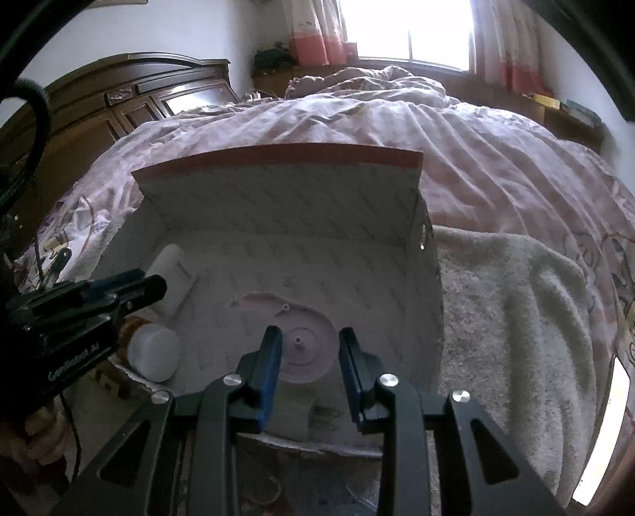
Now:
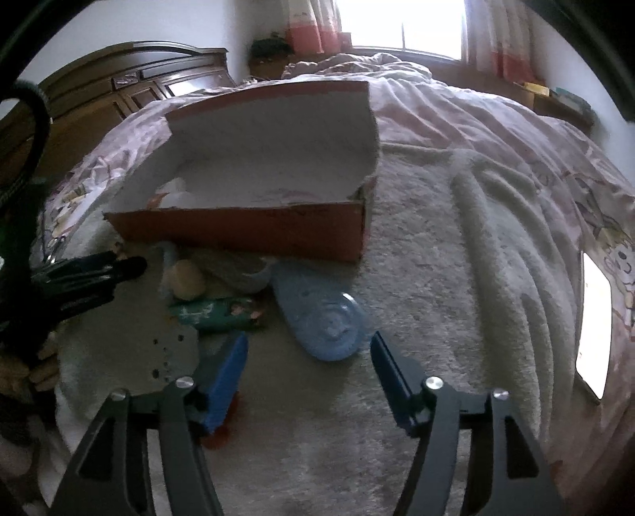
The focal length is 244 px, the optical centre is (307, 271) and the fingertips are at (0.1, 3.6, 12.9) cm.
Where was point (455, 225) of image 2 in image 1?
[503, 376]
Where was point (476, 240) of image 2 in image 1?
[522, 401]
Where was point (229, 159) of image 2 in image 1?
[225, 232]
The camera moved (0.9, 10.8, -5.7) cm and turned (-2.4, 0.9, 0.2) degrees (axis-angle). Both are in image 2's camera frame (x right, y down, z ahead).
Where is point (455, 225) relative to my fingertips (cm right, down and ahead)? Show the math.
Same point in image 1: (503, 376)
Lens distortion: too large to triangulate
Estimated depth ≈ 18.0 cm
Right of the camera ≈ 12.8 cm
Down from the camera ≈ -4.0 cm
From the fingertips = (right, down, depth) − fingertips = (12.8, -4.0, 18.0) − (0.1, 3.6, 12.9) = (12.7, -7.6, 5.1) cm
Between the fingers? no
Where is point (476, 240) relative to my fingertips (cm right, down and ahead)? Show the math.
Same point in image 1: (522, 401)
Lens distortion: too large to triangulate
Estimated depth ≈ 15.9 cm
Right of the camera ≈ 13.5 cm
Down from the camera ≈ -2.5 cm
From the fingertips = (right, down, depth) − fingertips = (13.5, -2.5, 15.9) − (0.1, 3.6, 12.9) = (13.4, -6.1, 3.0) cm
Between the fingers? no
